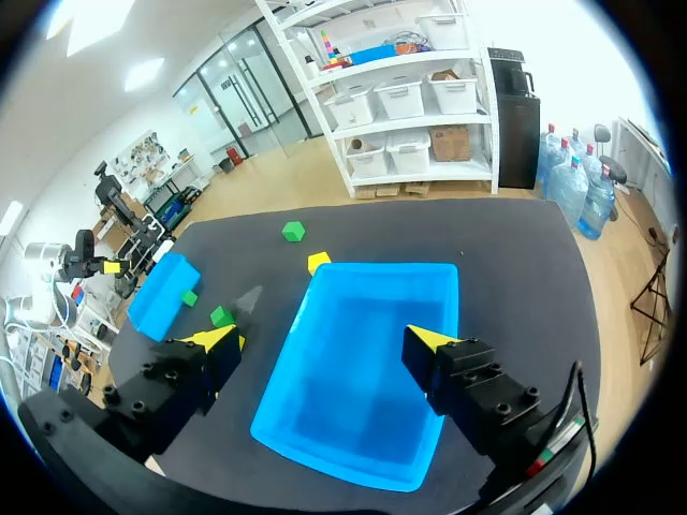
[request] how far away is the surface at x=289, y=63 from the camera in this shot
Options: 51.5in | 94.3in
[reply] 94.3in
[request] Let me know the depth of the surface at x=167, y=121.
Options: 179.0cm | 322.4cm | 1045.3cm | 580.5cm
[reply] 322.4cm
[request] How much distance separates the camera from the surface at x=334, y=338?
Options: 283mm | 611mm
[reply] 283mm
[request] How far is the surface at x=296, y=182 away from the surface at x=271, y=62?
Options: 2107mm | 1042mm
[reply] 2107mm
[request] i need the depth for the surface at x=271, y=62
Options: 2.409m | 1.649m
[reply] 2.409m
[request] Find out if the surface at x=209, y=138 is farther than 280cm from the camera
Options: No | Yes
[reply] Yes
